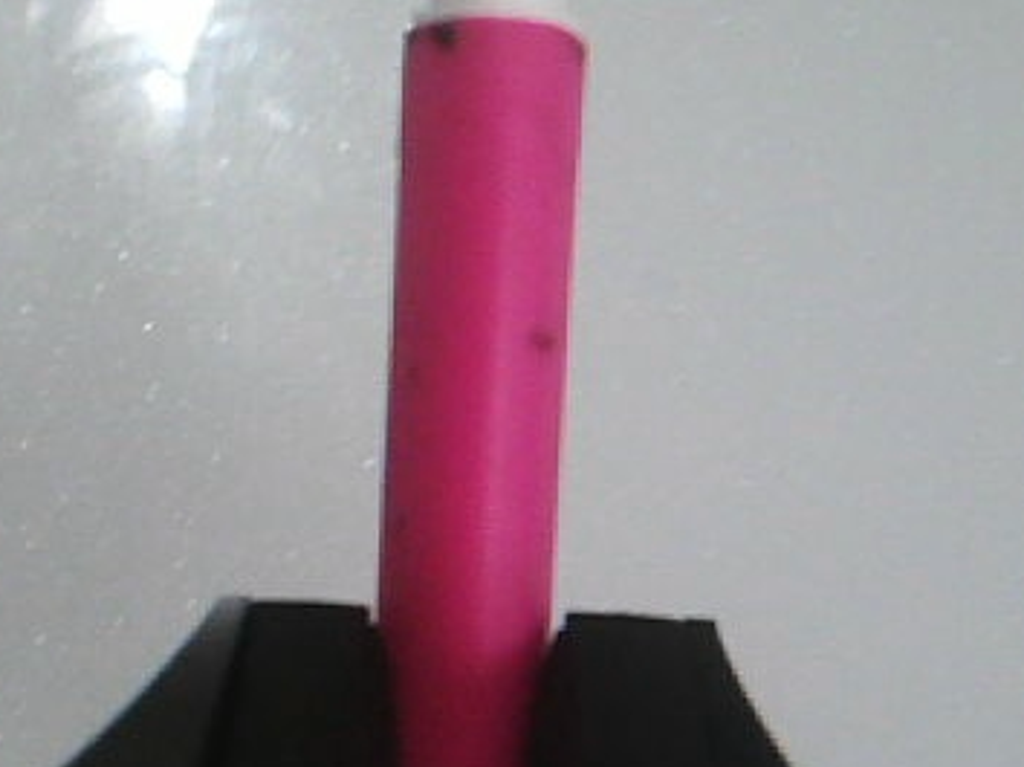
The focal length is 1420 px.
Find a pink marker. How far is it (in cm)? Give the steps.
Location: (484, 290)
Edge pixels: (379, 557), (552, 565)
Size in pixels = sqrt((552 - 379)**2 + (565 - 557)**2) = 173 px
Real size ~ 1.4 cm
Distance from the camera = focal length * real size / size in pixels = 1420 * 1.4 / 173 = 11.5 cm
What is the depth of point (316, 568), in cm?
21.0
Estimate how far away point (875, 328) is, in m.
0.226
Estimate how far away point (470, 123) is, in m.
0.110
